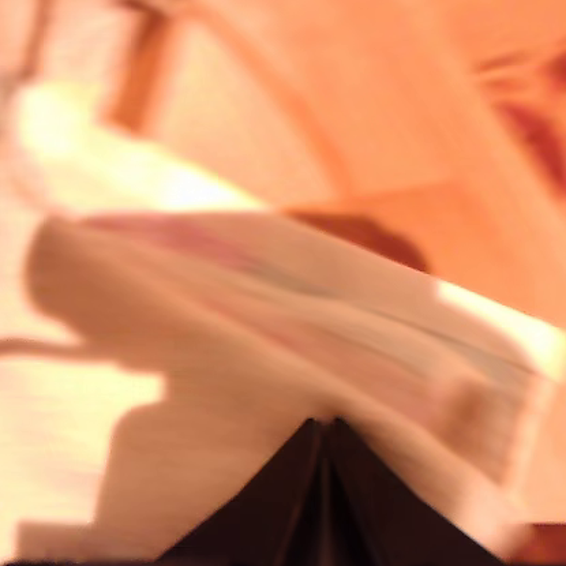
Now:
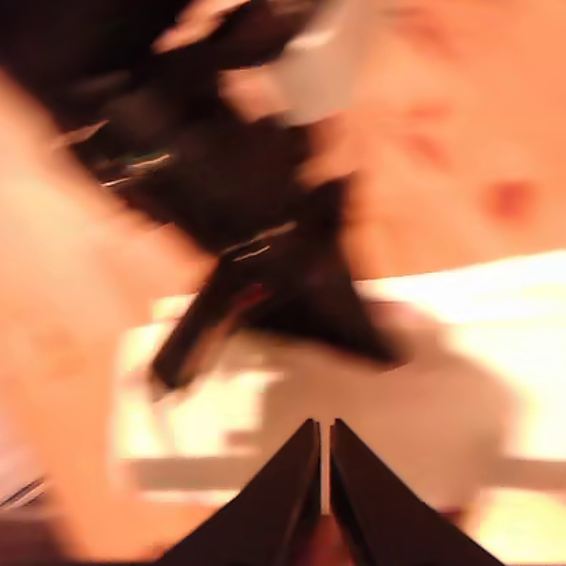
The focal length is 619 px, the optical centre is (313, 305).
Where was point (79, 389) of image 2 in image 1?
out of view
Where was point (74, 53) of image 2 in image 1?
out of view
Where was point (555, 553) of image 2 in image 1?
out of view
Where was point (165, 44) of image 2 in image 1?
moved
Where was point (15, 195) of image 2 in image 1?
out of view
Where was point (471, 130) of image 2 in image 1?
out of view
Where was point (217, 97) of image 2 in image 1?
moved
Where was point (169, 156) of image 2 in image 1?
out of view
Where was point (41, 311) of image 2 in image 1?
out of view
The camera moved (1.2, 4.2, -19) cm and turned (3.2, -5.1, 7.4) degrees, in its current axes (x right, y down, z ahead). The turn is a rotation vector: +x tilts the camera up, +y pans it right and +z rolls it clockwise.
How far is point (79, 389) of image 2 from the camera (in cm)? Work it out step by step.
Match in image 1: out of view, so can't triangulate
Depth by eye: about 34.2 cm
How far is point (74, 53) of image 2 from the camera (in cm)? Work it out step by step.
Match in image 1: out of view, so can't triangulate
Depth by eye: about 18.2 cm
